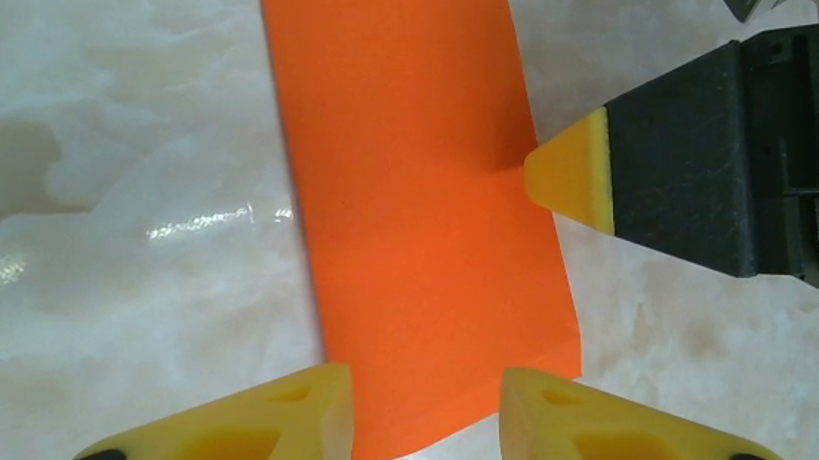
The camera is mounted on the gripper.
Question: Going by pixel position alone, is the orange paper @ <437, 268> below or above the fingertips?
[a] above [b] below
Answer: a

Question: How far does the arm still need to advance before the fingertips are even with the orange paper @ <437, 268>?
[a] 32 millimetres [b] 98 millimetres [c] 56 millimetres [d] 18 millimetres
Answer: b

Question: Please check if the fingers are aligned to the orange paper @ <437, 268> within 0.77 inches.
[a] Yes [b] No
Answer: b

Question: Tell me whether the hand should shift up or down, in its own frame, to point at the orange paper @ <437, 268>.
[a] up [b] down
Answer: b

